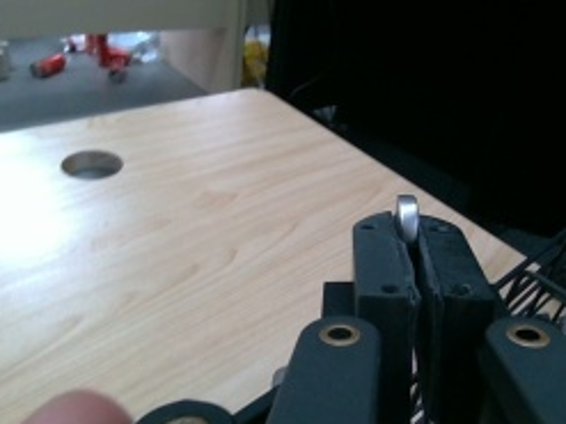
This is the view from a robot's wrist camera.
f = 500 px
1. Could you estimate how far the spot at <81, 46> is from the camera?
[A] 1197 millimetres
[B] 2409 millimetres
[B] 2409 millimetres
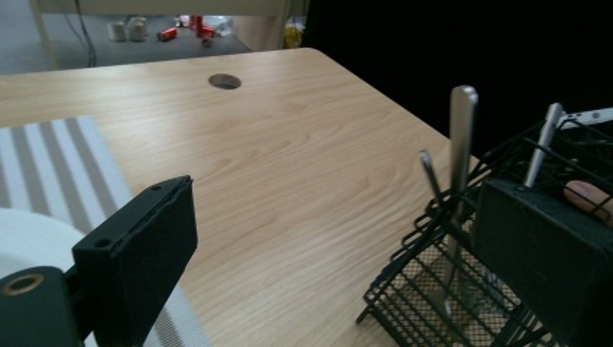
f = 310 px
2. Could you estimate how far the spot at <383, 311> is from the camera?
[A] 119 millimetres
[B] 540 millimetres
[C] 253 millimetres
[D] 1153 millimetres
[C] 253 millimetres
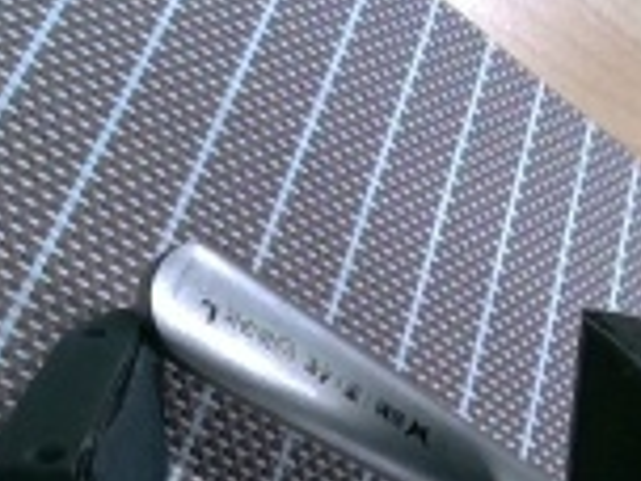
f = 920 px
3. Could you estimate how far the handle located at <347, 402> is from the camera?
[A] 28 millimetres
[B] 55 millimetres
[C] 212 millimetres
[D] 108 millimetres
[D] 108 millimetres
